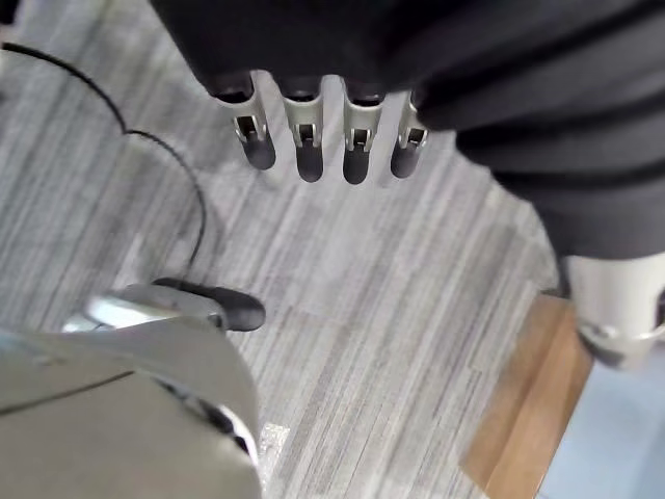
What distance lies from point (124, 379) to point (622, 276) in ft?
0.726

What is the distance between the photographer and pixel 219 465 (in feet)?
0.604

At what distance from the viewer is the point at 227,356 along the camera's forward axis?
28.2 cm

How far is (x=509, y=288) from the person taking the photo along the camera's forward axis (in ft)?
2.711

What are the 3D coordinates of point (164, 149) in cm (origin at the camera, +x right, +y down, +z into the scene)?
(-29.2, -19.9, 54.8)

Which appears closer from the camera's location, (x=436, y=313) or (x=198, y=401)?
(x=198, y=401)

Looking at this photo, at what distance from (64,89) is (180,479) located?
0.617m

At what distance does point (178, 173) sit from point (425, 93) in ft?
1.912

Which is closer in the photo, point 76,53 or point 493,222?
point 76,53

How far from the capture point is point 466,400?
828 millimetres

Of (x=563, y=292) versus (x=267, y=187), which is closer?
(x=267, y=187)

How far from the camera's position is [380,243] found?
69.6 cm

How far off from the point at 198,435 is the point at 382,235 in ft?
1.846

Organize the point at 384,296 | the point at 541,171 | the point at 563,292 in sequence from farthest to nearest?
the point at 563,292 > the point at 384,296 > the point at 541,171

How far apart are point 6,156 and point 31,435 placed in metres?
0.579

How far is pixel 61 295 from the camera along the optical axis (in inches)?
20.47

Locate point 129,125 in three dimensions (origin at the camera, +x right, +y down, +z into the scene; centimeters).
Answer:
(-34.0, -23.2, 53.0)

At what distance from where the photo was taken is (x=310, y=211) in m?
0.639

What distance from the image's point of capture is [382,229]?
69.4cm

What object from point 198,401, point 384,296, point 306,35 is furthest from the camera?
point 384,296

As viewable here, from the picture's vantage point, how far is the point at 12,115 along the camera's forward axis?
478mm

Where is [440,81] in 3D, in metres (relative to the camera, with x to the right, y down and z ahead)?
(0.020, -0.036, 0.063)

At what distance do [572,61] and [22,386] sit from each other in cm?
19.4
